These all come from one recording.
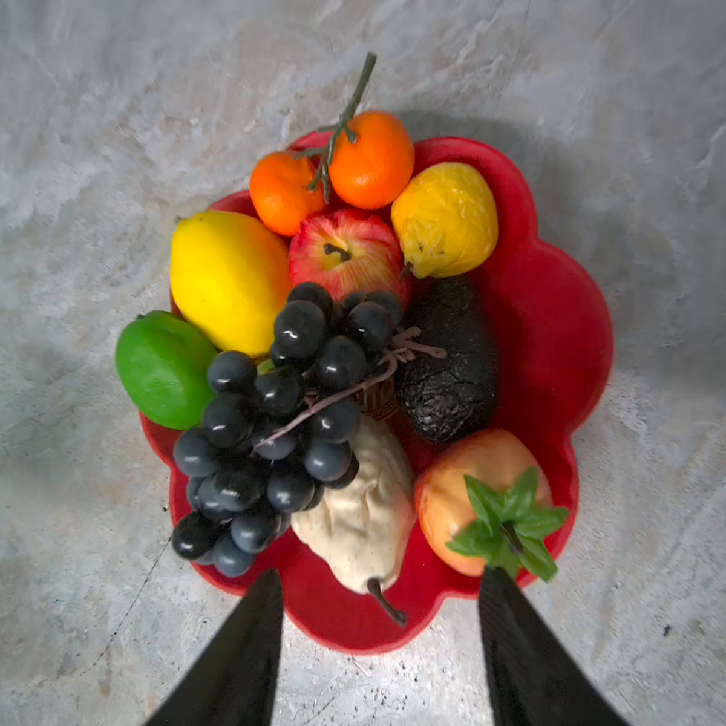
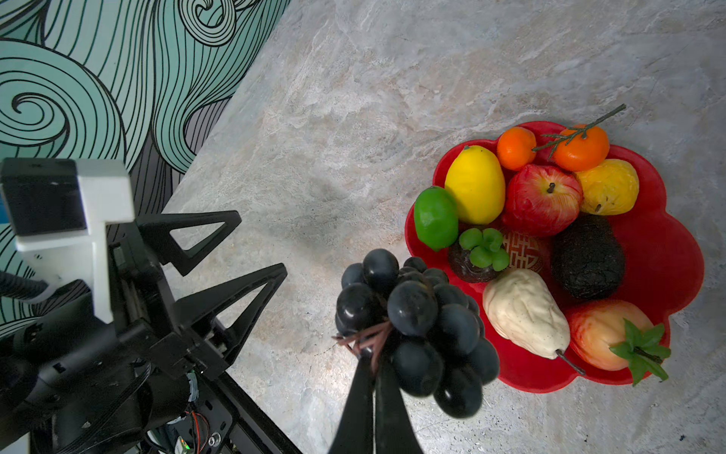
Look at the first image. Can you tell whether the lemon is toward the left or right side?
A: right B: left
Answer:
B
